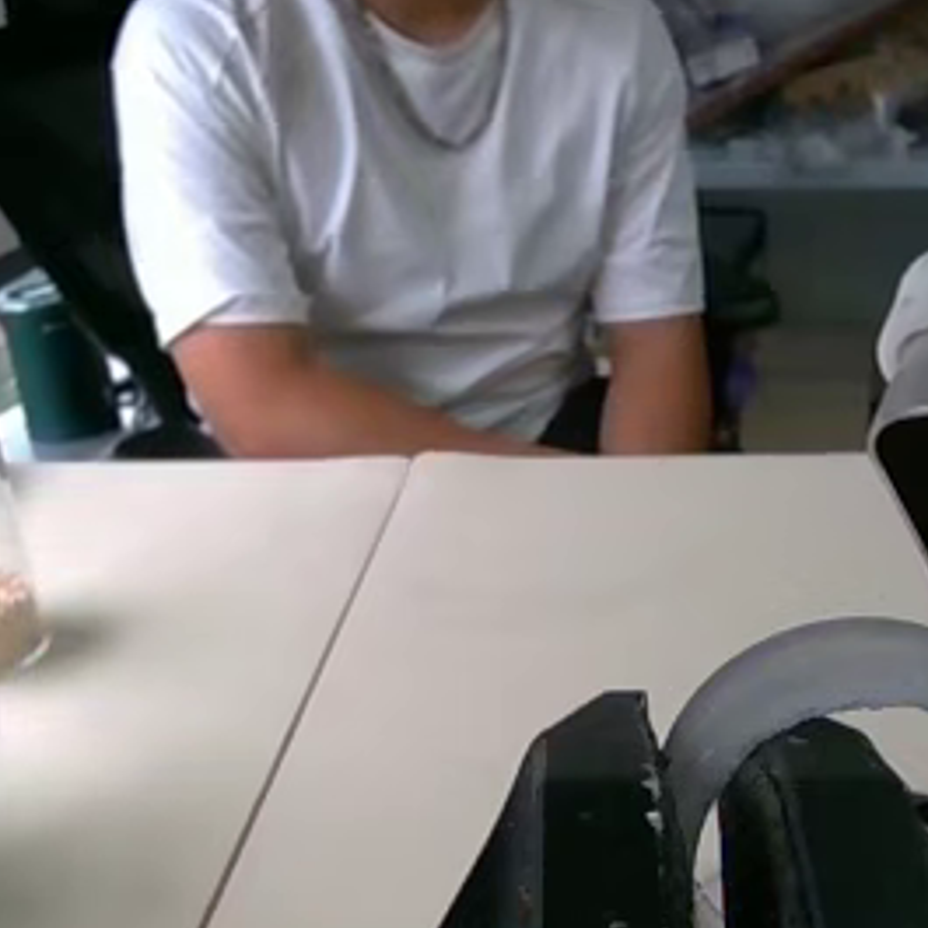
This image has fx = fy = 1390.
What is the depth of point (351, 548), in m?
0.651
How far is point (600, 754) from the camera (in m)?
0.086
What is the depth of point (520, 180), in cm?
100.9
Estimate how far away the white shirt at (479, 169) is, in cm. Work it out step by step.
Actual span: about 43.3 cm
Edges: (118, 79), (695, 223)
Span in pixels = sqrt((695 - 118)^2 + (223 - 79)^2) = 595 px
Depth = focal length * actual span / span in pixels = 1390 * 43.3 / 595 = 101.2 cm
